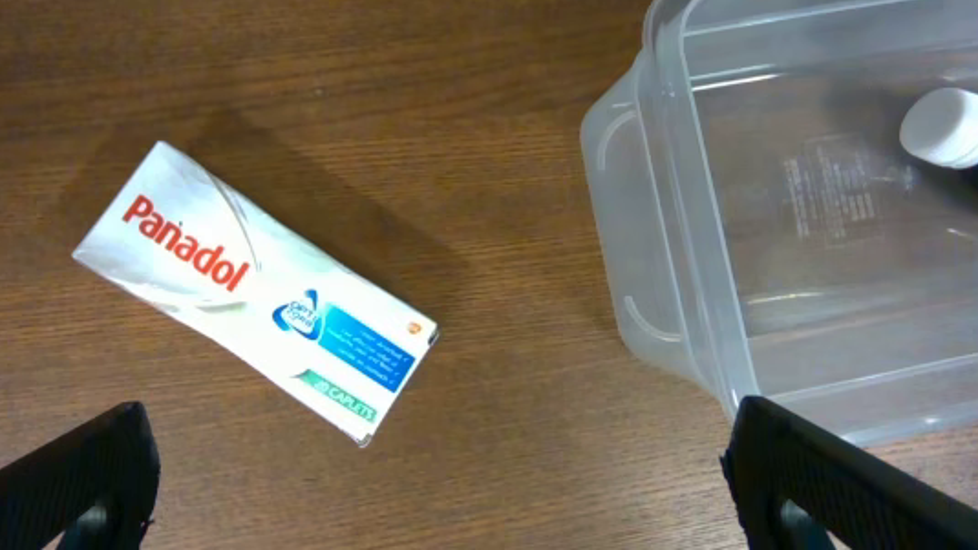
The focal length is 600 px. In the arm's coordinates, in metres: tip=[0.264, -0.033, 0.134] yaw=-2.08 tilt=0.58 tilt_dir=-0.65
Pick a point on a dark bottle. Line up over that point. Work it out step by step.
Dark bottle: pixel (964, 136)
Where the gripper would land: (414, 355)
Error right in the image ≈ 0.220 m
Error up in the image ≈ 0.086 m
Image right, in the arm's axes = (cos(yaw), sin(yaw)) = (cos(-2.08), sin(-2.08)) = (-0.487, -0.873)
Image up, in the arm's axes = (-sin(yaw), cos(yaw)) = (0.873, -0.487)
Move = error right × image right + error up × image up = 0.220 × (-0.487, -0.873) + 0.086 × (0.873, -0.487) = (-0.032, -0.234) m
Goal = tip + move = (0.264, -0.033) + (-0.032, -0.234) = (0.232, -0.267) m
Distance to move = √((-0.032)² + (-0.234)²) = 0.236 m
Lined up already (within 0.02 m)? 0.236 ≥ 0.02, so no
